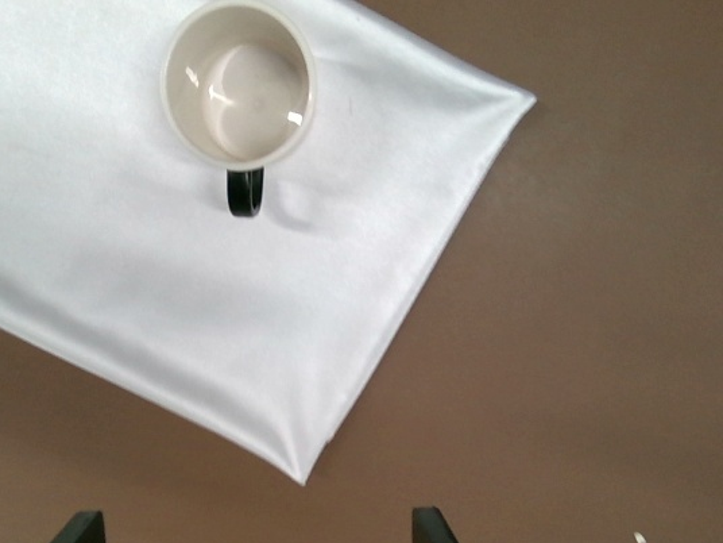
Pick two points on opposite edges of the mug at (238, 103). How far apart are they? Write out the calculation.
Physical span ~ 10.6 cm
Endpoints: (184, 141), (310, 53)
Span in pixels = sqrt((310 - 184)**2 + (141 - 53)**2) = 154 px
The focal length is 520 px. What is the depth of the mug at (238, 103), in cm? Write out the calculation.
Distance from the camera = focal length * physical span / span in pixels = 520 * 10.6 / 154 = 35.8 cm
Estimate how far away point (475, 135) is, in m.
0.380
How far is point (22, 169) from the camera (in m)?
0.412
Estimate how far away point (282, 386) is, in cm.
44.1
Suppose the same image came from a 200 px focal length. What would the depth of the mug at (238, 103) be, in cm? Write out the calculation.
Distance from the camera = focal length * physical span / span in pixels = 200 * 10.6 / 154 = 13.8 cm
